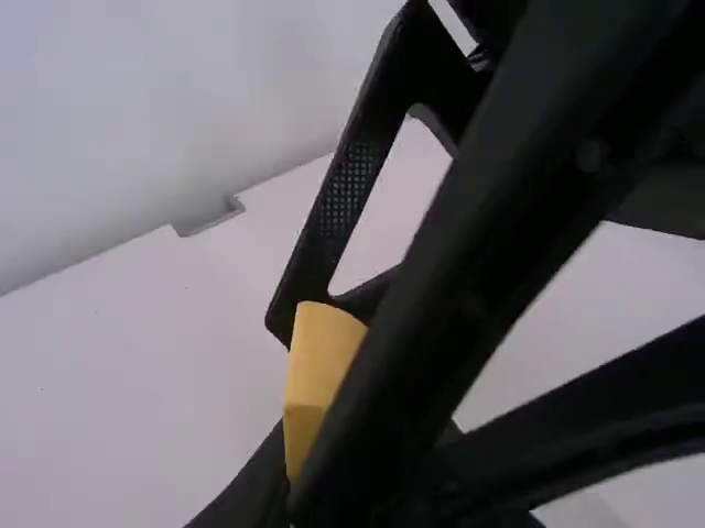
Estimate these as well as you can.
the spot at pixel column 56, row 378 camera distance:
291 mm
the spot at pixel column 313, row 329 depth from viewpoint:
81 mm
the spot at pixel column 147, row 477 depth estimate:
245 mm
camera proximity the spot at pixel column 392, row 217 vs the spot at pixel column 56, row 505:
the spot at pixel column 56, row 505
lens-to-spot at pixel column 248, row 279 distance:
353 mm
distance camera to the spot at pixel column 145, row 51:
335 mm
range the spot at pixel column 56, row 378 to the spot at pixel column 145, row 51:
254 mm
